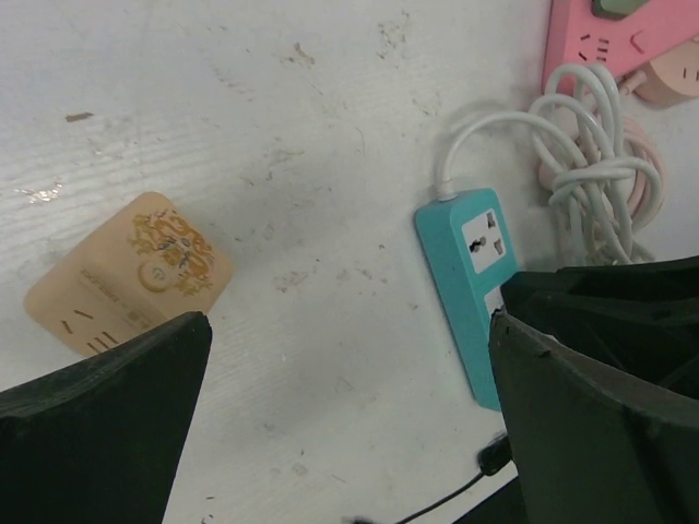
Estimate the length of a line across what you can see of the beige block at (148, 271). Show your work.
Actual size ≈ 7.4 cm
Endpoints: (69, 346), (195, 228)
Size in the image = √((195 - 69)² + (346 - 228)²) = 173 px
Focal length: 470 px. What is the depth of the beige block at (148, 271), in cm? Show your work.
Depth = focal length × actual size / size in the image = 470 × 7.4 / 173 = 20.1 cm
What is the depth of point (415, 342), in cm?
33.4
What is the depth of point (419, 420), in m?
0.340
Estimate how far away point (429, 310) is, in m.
0.336
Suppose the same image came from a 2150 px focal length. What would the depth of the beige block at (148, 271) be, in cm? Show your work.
Depth = focal length × actual size / size in the image = 2150 × 7.4 / 173 = 92.0 cm
